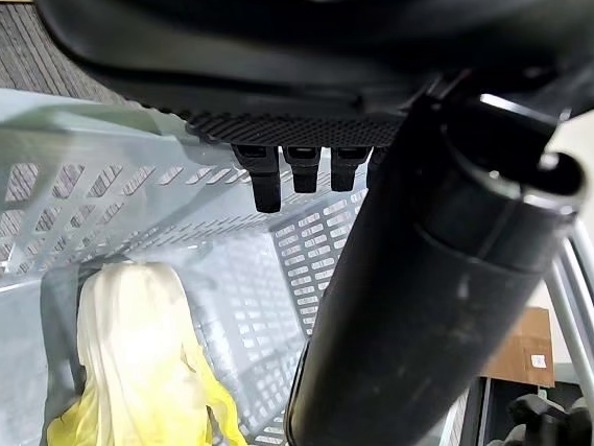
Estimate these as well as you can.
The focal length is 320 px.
[request] Estimate how far the surface at x=13, y=315 lies from the surface at x=348, y=310 in the physical scene.
[reply] 0.277 m
[request] Estimate the distance that separates the surface at x=575, y=29 and the surface at x=127, y=252.
[reply] 0.323 m
[request] Is the surface at x=348, y=310 nearer to the point the photo was taken from than the surface at x=13, y=315? (yes/no)
[reply] yes
[request] Depth difference? the surface at x=127, y=252 vs. the surface at x=18, y=321.
[reply] 0.057 m
[request] the surface at x=195, y=400 or the surface at x=575, y=29 nearer to camera
[reply] the surface at x=575, y=29
[request] Estimate how far from the lens the surface at x=458, y=358 is.
[reply] 0.062 m
